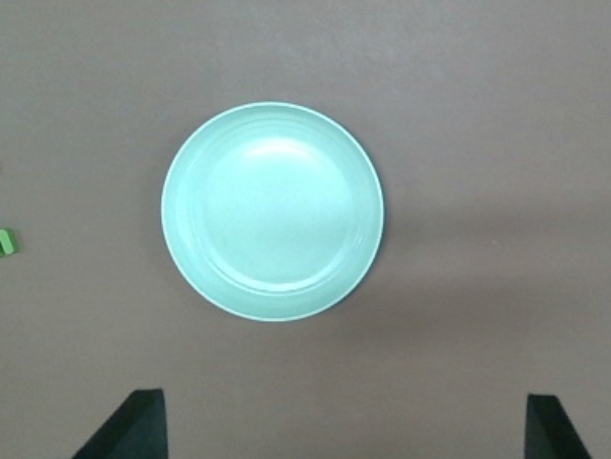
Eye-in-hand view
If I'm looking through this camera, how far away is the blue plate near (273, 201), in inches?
22.3 in from the camera.
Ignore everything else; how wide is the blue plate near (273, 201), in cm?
About 19.7 cm across.
